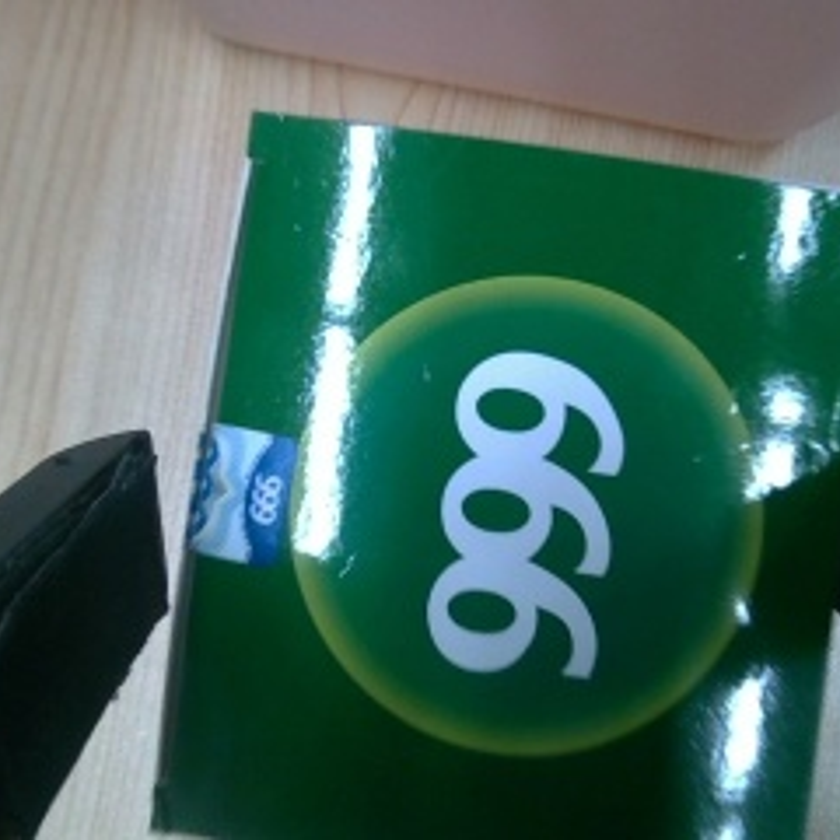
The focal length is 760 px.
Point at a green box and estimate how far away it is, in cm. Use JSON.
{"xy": [523, 516], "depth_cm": 8.6}
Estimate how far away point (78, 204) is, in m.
0.167
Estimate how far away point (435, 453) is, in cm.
8.6
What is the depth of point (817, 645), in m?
0.082
